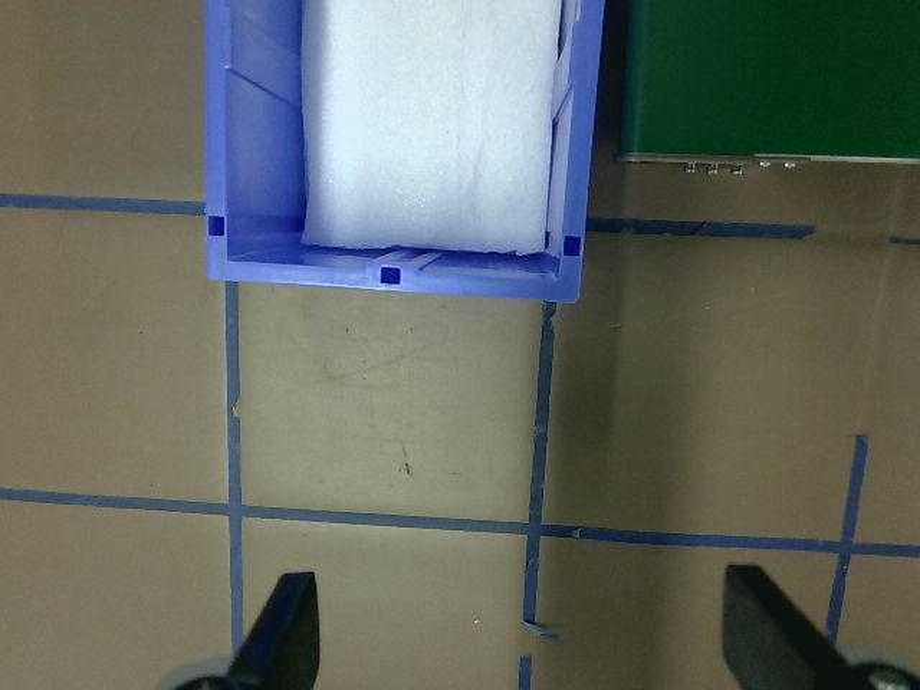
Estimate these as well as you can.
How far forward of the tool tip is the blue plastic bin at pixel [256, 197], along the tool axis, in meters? 0.243
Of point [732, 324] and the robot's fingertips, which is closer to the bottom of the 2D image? the robot's fingertips
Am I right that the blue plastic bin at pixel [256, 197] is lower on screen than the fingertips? no
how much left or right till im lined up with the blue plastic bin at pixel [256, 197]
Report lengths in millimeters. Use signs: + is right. -136
